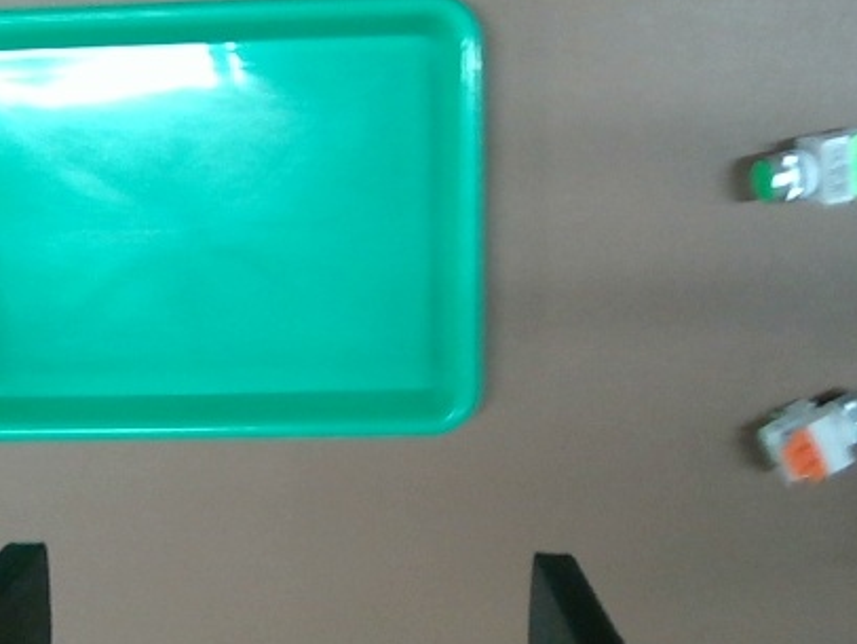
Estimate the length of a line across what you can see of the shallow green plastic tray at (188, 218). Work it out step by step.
Real span ≈ 24.8 cm
Edge pixels: (177, 5), (183, 434)
Apparent span = sqrt((183 - 177)^2 + (434 - 5)^2) = 429 px
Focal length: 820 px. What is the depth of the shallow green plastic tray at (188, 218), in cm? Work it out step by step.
Distance = focal length * real span / apparent span = 820 * 24.8 / 429 = 47.4 cm
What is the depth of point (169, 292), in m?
0.499
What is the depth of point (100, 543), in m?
0.541
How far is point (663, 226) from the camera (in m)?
0.483
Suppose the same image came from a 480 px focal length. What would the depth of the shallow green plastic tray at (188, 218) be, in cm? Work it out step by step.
Distance = focal length * real span / apparent span = 480 * 24.8 / 429 = 27.7 cm
